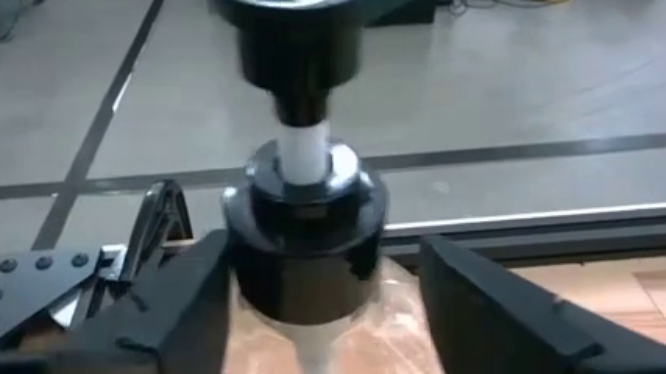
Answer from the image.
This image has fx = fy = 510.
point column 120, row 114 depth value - 6.4 ft
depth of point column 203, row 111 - 6.4 ft
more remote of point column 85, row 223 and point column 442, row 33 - point column 442, row 33
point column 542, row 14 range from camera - 8.4 ft
